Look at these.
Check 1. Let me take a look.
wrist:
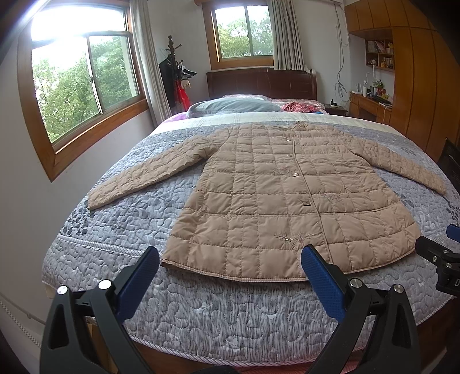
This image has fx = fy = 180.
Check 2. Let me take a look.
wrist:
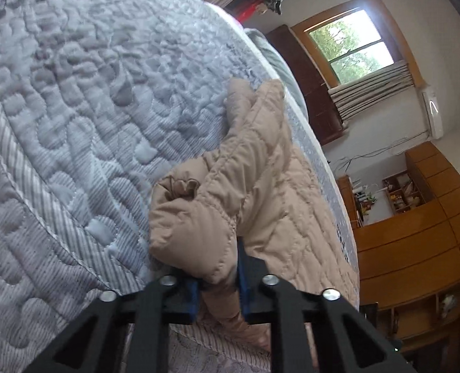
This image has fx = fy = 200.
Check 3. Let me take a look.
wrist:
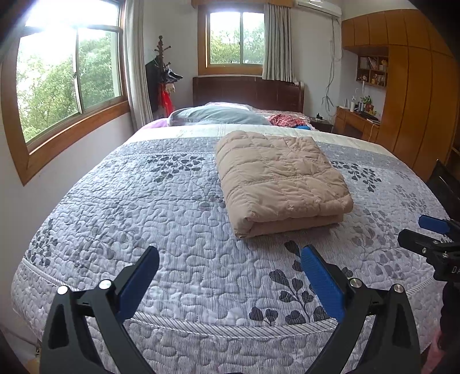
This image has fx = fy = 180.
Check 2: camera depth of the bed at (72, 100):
9.9 centimeters
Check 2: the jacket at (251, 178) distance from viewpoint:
13.5 centimeters
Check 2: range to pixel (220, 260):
8.6 centimeters
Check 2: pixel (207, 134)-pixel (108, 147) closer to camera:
pixel (108, 147)
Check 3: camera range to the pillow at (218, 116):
103.5 centimeters
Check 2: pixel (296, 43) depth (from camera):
202.4 centimeters
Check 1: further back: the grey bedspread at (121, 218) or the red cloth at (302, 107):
the red cloth
